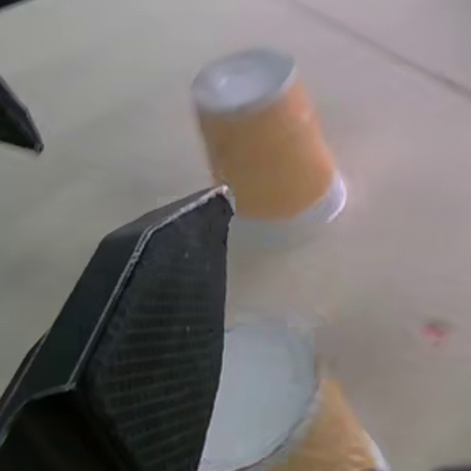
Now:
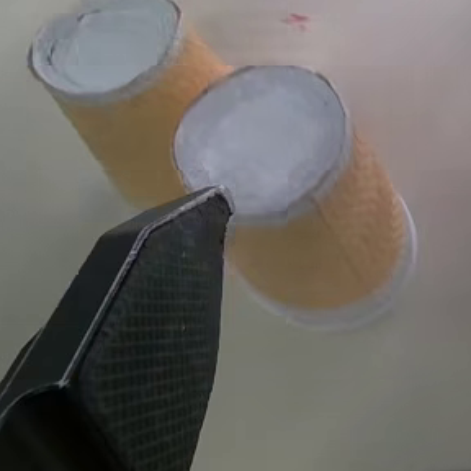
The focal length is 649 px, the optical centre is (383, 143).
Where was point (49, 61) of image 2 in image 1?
hidden
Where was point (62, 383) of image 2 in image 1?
on the gripper
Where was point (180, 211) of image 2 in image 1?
on the gripper
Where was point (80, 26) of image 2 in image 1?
hidden
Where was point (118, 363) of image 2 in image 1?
on the gripper
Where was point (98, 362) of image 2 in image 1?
on the gripper
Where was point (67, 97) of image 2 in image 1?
hidden
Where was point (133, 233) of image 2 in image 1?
on the gripper
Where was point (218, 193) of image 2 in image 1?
on the gripper
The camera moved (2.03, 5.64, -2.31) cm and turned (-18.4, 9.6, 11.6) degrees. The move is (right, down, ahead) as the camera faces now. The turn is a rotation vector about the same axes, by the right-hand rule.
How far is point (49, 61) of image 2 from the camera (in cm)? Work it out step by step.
Same point in image 1: hidden, so can't triangulate
Depth: about 20.6 cm
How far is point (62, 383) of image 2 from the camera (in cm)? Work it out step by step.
Same point in image 1: it moves with the camera, so can't triangulate
Depth: about 5.8 cm
